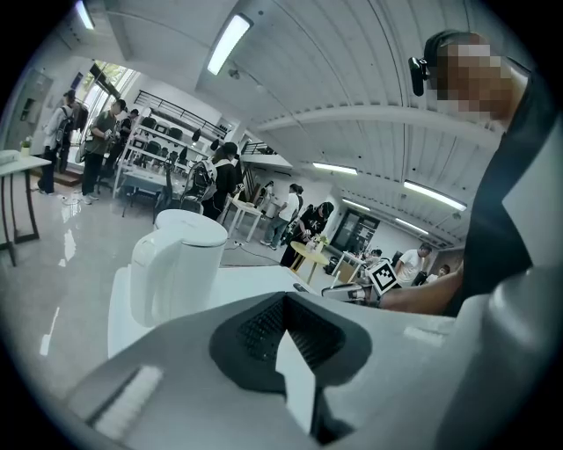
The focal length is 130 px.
how much farther is the point at (265, 251) compared to the point at (210, 220)
Use m. Format: JSON
Answer: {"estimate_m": 2.55}
State how much farther from the camera the point at (262, 230) is than the point at (197, 175). Use m. Format: JSON
Answer: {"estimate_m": 3.02}
Depth comparison between the point at (297, 177) and the point at (311, 216): which is farther? Format: JSON
Answer: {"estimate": "point at (297, 177)"}
Looking at this photo, what's the depth of the point at (211, 185) (m)? Format: JSON
Answer: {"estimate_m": 1.20}
How far is the point at (197, 175) away from the point at (210, 220) (m)? Format: JSON
Answer: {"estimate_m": 1.30}
